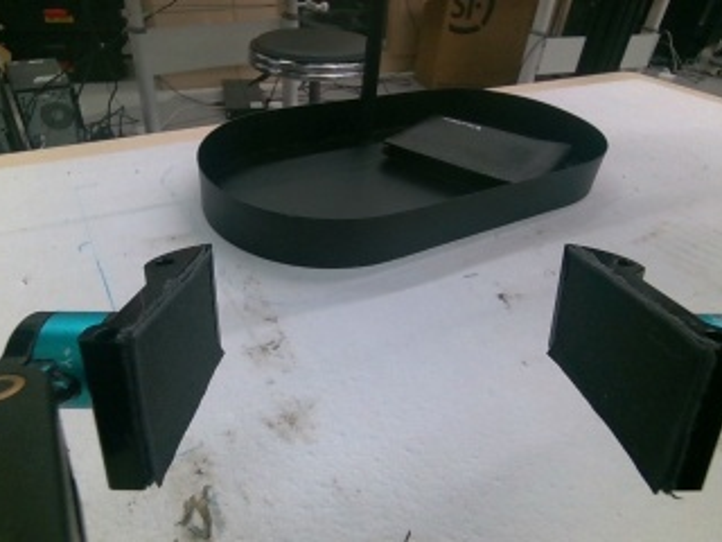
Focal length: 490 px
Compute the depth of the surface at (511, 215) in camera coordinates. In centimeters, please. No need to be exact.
31
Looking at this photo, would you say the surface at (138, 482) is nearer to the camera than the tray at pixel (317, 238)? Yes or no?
Yes.
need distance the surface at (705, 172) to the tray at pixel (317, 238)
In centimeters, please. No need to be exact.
35
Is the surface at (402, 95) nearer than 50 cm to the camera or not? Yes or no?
Yes.
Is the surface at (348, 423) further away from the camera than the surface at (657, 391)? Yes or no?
Yes.
